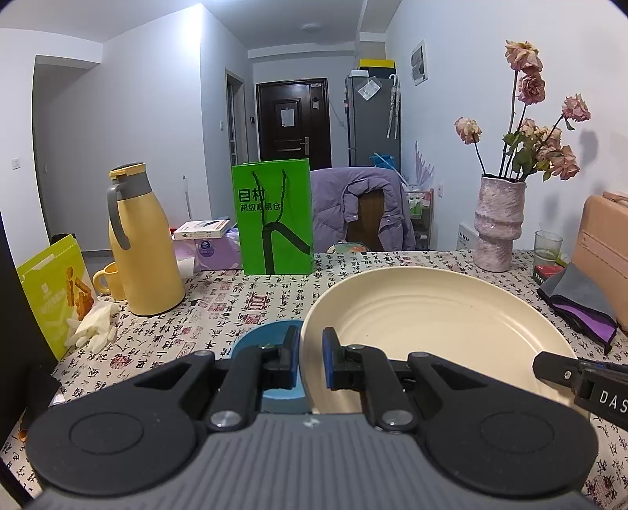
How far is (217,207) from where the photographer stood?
3028mm

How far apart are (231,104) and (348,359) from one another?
13.894 feet

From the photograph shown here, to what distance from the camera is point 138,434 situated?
4.5 cm

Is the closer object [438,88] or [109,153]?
[438,88]

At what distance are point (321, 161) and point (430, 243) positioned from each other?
3.131 m

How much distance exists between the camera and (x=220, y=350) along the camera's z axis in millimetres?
462

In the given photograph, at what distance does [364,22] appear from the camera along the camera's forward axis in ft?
8.596

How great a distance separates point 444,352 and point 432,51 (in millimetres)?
2261

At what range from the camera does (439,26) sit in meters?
1.366

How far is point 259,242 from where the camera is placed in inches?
27.54

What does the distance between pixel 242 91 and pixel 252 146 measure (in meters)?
0.953

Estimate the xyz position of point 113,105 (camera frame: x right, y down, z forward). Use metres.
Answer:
(-2.242, -1.747, 2.382)

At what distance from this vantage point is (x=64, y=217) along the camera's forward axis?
9.465 feet

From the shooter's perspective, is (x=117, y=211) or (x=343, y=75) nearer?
(x=117, y=211)

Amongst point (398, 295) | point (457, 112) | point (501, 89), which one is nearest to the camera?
point (398, 295)

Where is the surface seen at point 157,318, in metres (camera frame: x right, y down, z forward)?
(-0.327, 0.121, 0.550)

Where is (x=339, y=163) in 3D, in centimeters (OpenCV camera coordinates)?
(45.3, -164.6, 476.9)

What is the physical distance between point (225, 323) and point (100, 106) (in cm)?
351.0

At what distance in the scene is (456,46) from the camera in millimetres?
1246

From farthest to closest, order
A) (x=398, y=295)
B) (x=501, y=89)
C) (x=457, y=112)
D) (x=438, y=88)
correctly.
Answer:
1. (x=438, y=88)
2. (x=457, y=112)
3. (x=501, y=89)
4. (x=398, y=295)

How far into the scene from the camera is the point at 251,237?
696mm

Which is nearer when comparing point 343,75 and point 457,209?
point 457,209

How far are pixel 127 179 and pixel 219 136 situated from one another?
2894 millimetres
